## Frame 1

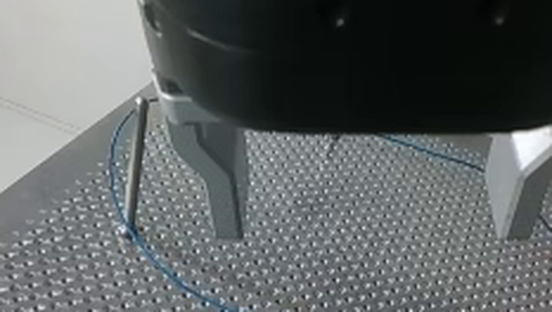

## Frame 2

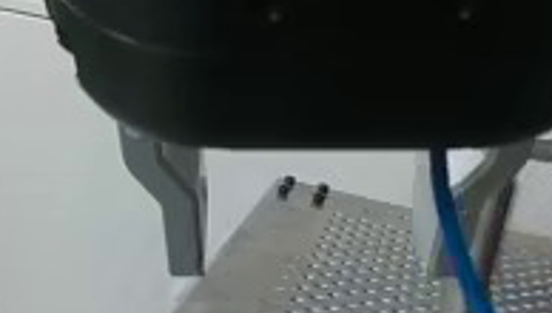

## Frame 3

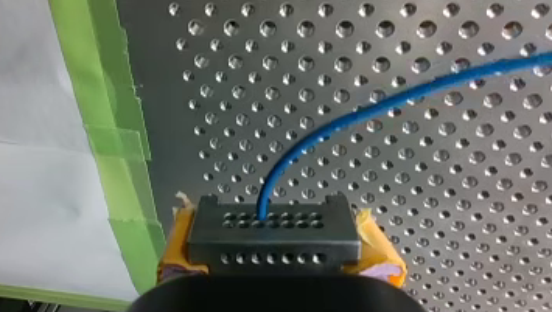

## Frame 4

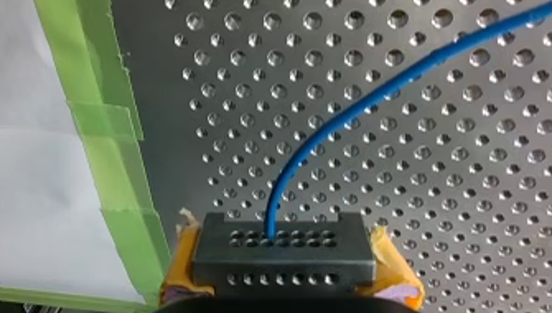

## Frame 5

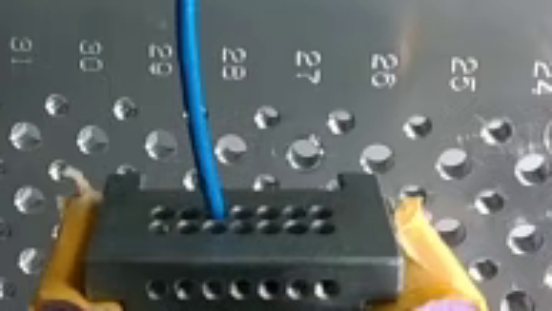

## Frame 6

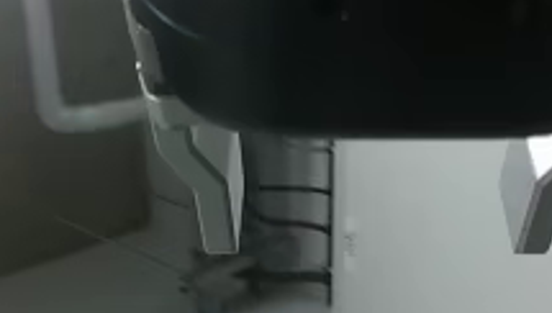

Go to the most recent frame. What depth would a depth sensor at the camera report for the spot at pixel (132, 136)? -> 2.688 m
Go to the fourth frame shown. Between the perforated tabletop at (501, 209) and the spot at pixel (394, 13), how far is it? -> 0.145 m
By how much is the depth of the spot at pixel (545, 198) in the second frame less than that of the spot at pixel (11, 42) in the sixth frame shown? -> 1.189 m
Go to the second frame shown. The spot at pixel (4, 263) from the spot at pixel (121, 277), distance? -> 0.199 m
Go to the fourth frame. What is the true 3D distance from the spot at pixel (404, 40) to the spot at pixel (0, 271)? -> 0.412 m
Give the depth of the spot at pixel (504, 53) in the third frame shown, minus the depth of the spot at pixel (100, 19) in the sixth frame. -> -2.283 m
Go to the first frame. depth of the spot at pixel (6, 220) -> 0.710 m
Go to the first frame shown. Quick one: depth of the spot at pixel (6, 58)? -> 1.948 m
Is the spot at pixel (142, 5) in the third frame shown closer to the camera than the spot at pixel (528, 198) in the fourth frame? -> Yes
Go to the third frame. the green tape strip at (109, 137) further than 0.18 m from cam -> Yes
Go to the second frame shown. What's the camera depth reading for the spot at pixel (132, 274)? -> 1.320 m
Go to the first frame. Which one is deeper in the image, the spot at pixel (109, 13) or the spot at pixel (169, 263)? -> The spot at pixel (109, 13)
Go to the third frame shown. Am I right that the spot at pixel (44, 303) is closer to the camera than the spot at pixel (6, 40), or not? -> No
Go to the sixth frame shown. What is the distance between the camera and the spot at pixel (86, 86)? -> 2.526 m
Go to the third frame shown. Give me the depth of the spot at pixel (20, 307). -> 0.930 m
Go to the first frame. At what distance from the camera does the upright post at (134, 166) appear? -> 0.684 m
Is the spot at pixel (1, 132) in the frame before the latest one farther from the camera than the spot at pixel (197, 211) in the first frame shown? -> No
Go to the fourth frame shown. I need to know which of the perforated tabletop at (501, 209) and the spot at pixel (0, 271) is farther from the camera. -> The spot at pixel (0, 271)
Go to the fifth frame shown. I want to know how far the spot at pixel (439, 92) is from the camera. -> 0.227 m
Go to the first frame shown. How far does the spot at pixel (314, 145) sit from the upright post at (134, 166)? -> 0.310 m
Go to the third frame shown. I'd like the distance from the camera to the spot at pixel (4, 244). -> 0.433 m
